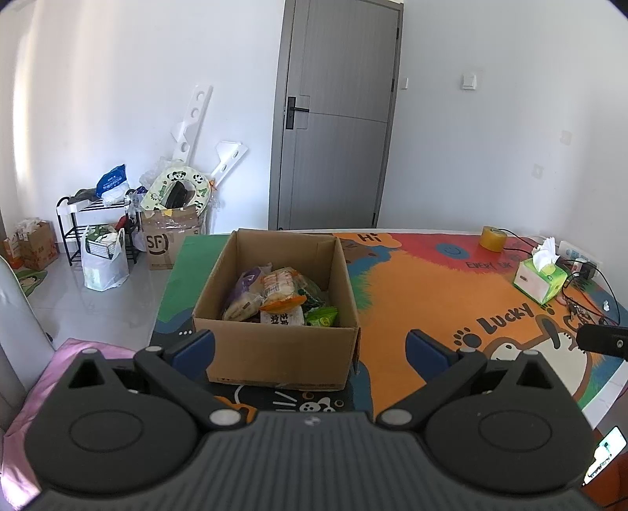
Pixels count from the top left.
3D distance between the green tissue box at (540, 277) and the shoe rack at (74, 230): 103.4 in
3D distance between the open cardboard box at (275, 350) and the grey door at (334, 118): 77.9 in
3D distance between pixel (372, 125) and pixel (285, 366): 82.3 in
3D distance between pixel (78, 131) and the tape roll at (493, 238): 97.1 in
